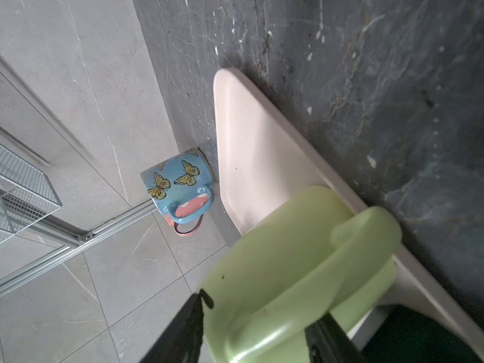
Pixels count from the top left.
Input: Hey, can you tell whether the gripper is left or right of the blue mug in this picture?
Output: right
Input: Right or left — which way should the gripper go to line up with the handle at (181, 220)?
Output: left
